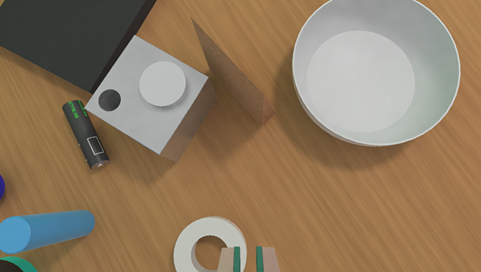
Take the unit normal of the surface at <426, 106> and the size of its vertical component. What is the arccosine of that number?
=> 59 deg
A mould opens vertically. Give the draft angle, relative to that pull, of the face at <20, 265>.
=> 1 deg
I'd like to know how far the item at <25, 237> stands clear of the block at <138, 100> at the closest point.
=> 0.080 m
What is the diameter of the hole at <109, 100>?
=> 0.018 m
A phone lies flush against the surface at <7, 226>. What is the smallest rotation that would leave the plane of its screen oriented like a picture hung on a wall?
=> 90 deg
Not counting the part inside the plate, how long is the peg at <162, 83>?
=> 0.007 m
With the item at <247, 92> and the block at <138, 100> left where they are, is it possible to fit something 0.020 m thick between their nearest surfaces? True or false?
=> false
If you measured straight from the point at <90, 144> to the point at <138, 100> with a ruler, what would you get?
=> 0.076 m
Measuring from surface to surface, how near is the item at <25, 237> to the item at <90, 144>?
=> 0.037 m
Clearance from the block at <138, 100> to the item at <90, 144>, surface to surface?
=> 0.017 m
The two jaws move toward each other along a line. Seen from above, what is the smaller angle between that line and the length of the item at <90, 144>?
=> 62 deg
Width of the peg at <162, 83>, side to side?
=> 0.036 m
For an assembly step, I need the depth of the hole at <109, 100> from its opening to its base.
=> 0.028 m
